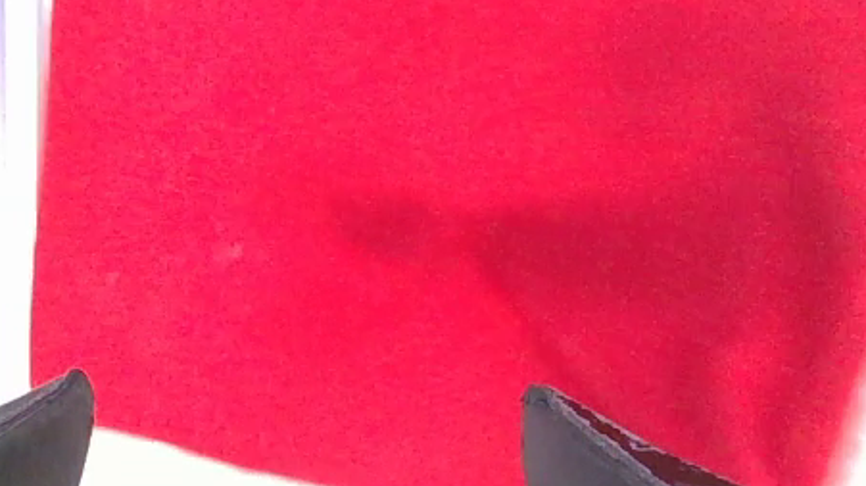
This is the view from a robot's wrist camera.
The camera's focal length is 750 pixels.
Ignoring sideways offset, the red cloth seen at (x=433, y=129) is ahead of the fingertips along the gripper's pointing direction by 4.2 inches.
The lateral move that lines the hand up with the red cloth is 1.4 inches right.
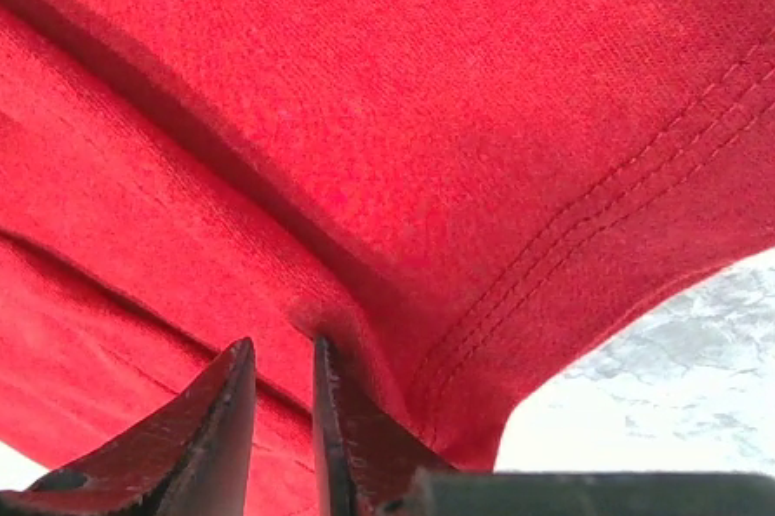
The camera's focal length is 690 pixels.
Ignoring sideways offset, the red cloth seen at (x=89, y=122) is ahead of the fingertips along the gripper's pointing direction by 1.0 inches.
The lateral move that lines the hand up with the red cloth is 1.5 inches left.
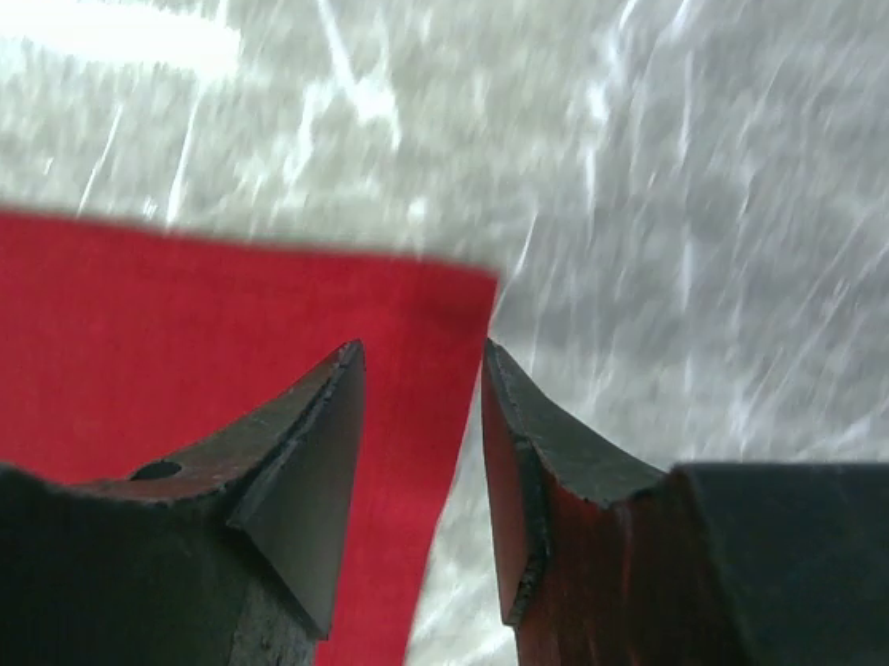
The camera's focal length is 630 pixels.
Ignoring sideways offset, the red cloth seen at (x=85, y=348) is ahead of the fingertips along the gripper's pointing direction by 0.7 inches.
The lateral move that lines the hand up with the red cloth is 3.9 inches left.
